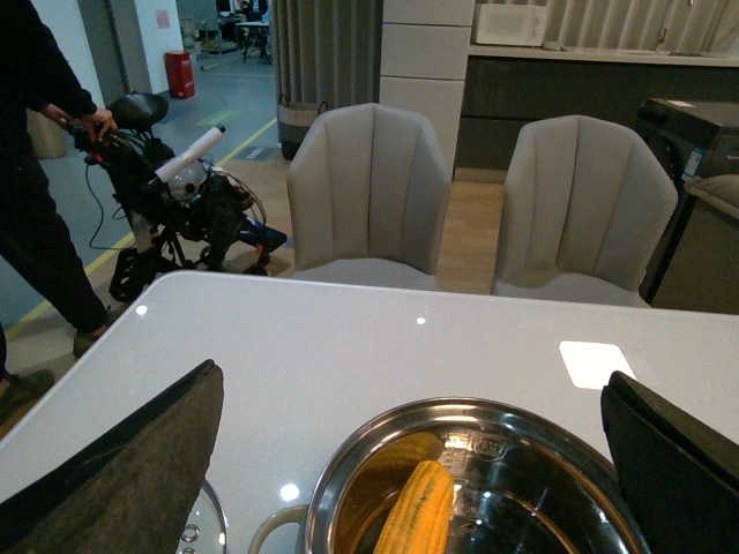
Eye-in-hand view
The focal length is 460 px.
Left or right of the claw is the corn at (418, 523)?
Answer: right
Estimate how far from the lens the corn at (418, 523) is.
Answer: ~13.1 in
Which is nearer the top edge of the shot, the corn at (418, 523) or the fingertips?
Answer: the fingertips
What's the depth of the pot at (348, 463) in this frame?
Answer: ~13.4 in
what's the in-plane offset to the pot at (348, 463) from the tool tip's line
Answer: left: 0.9 in, down: 8.5 in
